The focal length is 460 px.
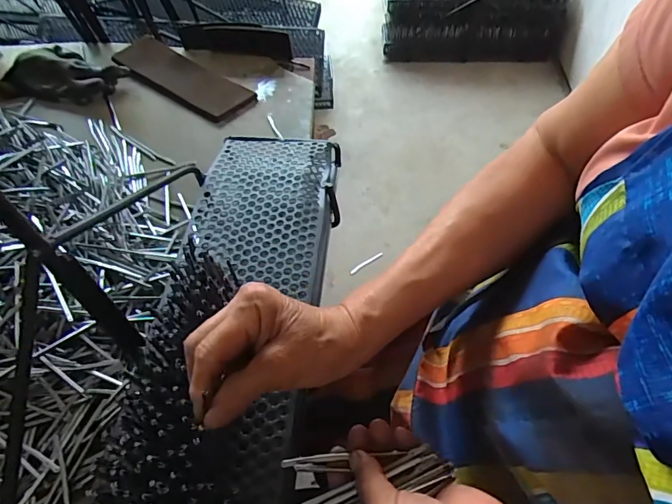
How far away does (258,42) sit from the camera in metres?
0.782

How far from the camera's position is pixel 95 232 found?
1.817ft

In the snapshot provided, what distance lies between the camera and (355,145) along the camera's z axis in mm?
1443

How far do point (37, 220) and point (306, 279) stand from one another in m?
0.342

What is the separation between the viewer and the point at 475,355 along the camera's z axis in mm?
346

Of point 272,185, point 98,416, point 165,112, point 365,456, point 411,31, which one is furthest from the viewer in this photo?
point 411,31

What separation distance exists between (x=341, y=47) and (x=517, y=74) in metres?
0.634

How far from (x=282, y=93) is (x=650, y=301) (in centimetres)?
65.6

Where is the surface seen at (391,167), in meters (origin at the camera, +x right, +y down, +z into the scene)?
(0.171, -0.259, 1.398)

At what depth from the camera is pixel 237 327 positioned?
11.10 inches

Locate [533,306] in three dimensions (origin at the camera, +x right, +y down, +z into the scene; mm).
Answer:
(131, 36, 303)

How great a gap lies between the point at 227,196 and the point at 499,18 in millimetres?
1432

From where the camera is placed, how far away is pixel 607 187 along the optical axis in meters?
0.241

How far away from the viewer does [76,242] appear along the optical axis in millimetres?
521

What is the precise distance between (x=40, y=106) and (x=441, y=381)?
0.722m

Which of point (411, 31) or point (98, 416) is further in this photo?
point (411, 31)

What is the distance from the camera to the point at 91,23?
0.768 metres

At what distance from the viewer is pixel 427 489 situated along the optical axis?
1.006ft

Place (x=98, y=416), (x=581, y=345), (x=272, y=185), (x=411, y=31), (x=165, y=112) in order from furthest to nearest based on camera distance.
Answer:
(x=411, y=31) > (x=165, y=112) > (x=272, y=185) > (x=98, y=416) > (x=581, y=345)

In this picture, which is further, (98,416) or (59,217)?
(59,217)

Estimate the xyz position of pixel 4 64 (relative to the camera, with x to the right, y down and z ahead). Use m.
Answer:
(-0.569, -0.321, 0.784)

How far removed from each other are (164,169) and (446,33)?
50.56 inches

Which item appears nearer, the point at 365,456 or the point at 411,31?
the point at 365,456
